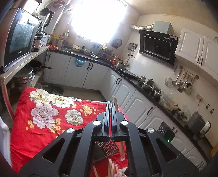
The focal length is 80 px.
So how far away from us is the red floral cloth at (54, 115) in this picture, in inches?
It's about 14.2 in away.
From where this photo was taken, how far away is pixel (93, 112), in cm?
About 54.0 cm.
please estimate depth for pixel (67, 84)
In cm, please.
I'd say 150.5 cm.
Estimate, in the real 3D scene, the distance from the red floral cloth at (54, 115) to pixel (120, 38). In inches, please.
Roughly 90.3 in in a straight line.
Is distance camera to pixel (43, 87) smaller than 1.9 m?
yes
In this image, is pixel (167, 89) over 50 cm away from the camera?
yes
